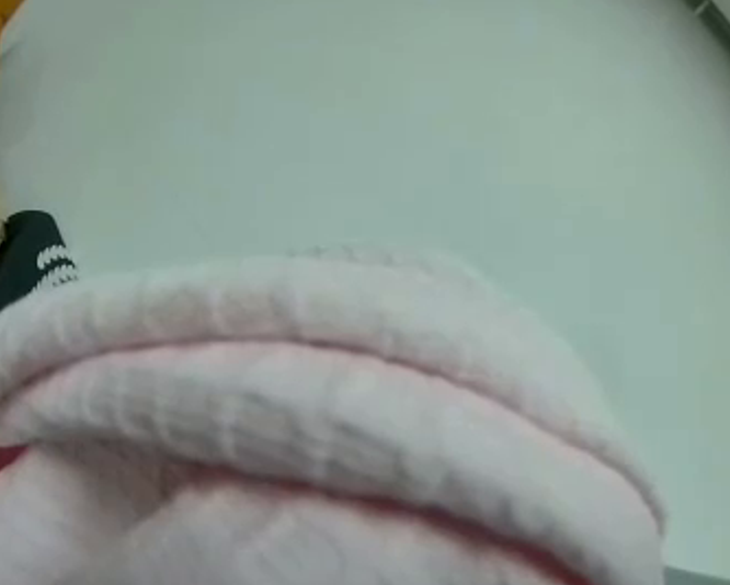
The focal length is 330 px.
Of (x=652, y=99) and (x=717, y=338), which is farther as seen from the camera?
(x=652, y=99)

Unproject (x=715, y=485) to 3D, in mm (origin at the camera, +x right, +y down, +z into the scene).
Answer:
(1042, 539, 506)

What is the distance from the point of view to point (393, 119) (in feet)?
2.401

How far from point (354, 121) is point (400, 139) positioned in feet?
0.344

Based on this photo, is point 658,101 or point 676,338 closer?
point 676,338

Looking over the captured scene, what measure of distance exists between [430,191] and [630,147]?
1.827ft

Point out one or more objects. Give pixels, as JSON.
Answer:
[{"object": "cloth", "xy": [288, 559]}]

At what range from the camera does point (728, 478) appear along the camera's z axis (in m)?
0.500

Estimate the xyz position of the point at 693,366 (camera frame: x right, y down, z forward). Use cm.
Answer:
(85.9, 14.6, 58.2)

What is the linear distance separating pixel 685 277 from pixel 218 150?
3.805 ft

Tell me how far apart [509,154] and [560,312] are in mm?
377

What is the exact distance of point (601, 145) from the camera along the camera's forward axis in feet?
2.288

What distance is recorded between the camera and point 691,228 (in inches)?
25.35

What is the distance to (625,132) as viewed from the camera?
2.298 feet

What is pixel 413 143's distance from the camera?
721 mm

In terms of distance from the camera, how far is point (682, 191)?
662 millimetres

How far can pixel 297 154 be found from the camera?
73.1cm
